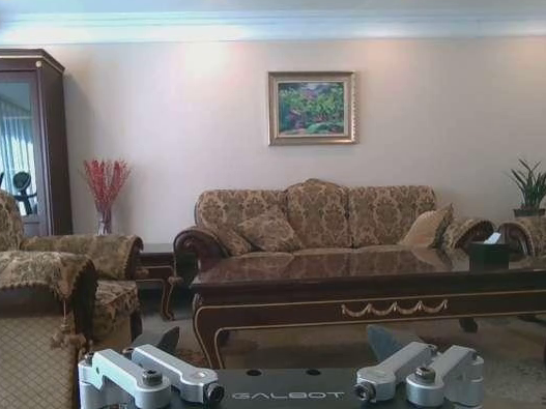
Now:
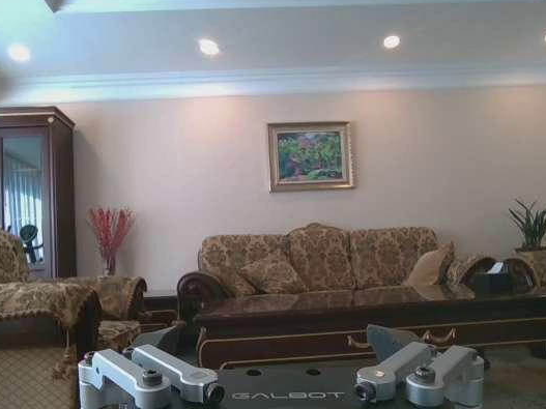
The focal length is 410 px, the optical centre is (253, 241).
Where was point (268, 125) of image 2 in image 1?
[269, 74]
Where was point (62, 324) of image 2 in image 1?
[59, 295]
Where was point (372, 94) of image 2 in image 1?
[380, 42]
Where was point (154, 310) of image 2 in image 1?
[151, 266]
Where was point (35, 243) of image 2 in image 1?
[29, 192]
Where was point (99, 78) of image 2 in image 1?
[89, 17]
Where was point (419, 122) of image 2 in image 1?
[427, 74]
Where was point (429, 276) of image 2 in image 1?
[425, 238]
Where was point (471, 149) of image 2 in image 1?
[479, 105]
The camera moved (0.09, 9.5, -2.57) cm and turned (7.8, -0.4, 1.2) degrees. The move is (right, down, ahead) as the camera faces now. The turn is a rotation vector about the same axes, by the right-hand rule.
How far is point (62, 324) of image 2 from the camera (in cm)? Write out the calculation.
Same point in image 1: (59, 295)
Lens distortion: small
Corrected for the turn = (59, 295) rotated by (-7.8, 0.4, -1.2) degrees = (59, 357)
Parallax in y = 357 - 324 = 33 px
Pixels from centre = 357 - 241 = 116 px
Depth = (focal length × move down - pixels from centre × move ahead) / parallax = (410 × 9.5 - 116 × (-2.57)) / 33 = (3895 - (-298.12)) / 33 = 4193.12 / 33 = 127.1 cm
